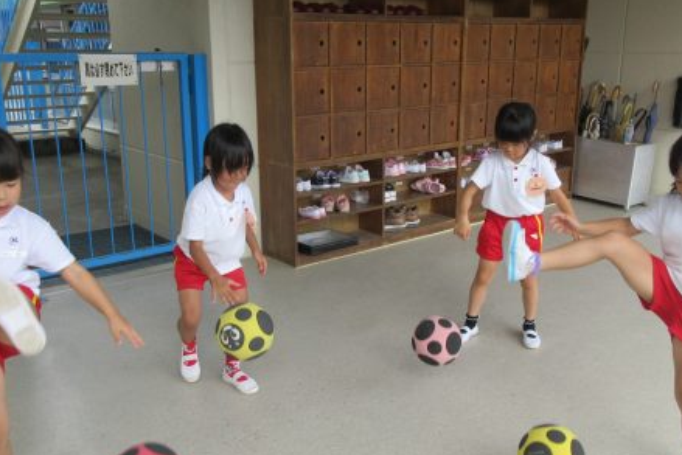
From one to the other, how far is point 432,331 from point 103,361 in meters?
1.58

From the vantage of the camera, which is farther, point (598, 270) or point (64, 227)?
point (64, 227)

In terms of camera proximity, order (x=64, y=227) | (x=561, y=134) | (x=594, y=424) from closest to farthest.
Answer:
(x=594, y=424), (x=64, y=227), (x=561, y=134)

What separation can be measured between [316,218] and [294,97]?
896mm

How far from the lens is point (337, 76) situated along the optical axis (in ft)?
14.9

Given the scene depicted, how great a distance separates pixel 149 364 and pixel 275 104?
2018mm

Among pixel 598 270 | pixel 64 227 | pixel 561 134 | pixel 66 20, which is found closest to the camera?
pixel 598 270

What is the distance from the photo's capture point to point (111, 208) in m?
5.49

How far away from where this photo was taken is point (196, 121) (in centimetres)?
446

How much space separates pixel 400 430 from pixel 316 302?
1.44 m

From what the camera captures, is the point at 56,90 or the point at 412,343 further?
the point at 56,90

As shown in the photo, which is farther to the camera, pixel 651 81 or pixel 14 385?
pixel 651 81

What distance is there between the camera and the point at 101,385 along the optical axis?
2.96 meters

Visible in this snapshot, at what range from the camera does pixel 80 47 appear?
8008 millimetres

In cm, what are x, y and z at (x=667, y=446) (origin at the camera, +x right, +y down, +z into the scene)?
(122, 82, 250)

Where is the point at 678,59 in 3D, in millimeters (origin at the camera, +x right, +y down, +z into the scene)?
(3088, -1537, 6145)

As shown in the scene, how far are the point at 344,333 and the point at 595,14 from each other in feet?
15.9

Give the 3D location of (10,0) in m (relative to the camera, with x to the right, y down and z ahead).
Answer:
(-3.65, -2.50, 7.35)

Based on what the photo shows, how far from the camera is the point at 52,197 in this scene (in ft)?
22.1

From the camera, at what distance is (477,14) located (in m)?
5.81

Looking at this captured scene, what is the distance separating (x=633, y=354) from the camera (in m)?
3.27

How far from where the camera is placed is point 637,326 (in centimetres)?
360

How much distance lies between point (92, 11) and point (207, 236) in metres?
6.21
